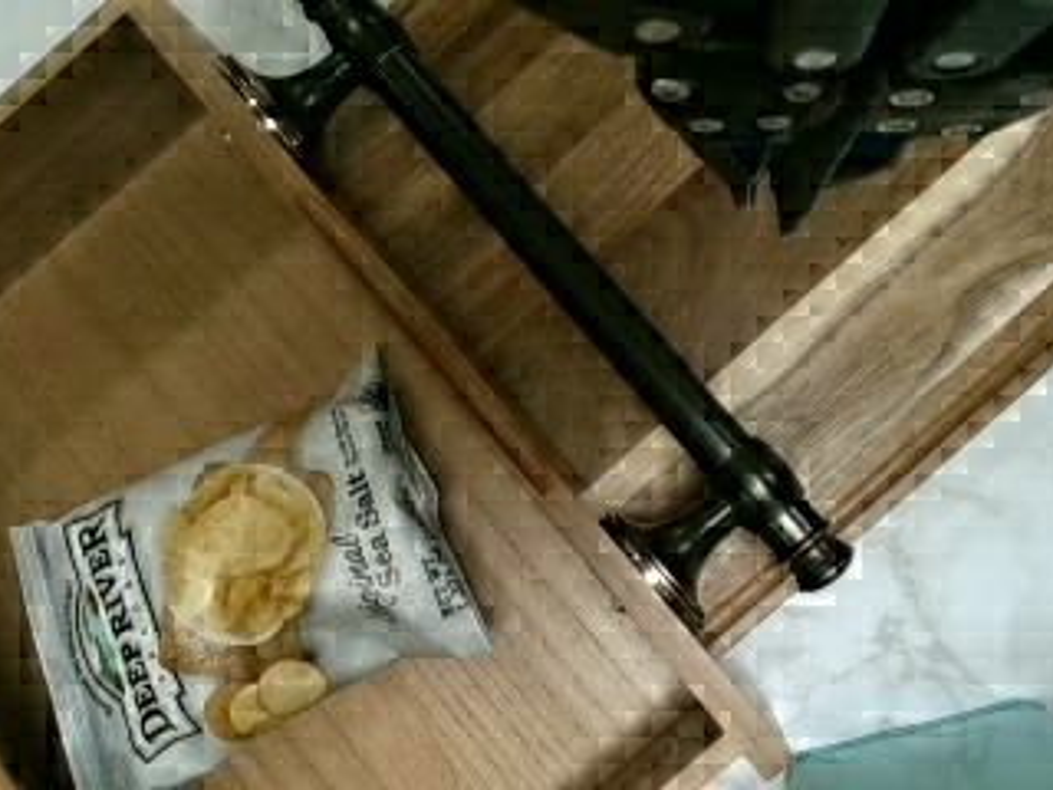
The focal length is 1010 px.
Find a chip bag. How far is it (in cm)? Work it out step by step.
Pixel: (248, 580)
Opposite edges: (45, 666), (435, 498)
Apparent size = √((435 − 45)² + (666 − 498)²) = 425 px
True size ≈ 17.1 cm
Depth = focal length × true size / apparent size = 1010 × 17.1 / 425 = 40.6 cm
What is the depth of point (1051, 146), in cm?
43.7
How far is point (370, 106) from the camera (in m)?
0.47
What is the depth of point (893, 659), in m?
0.43
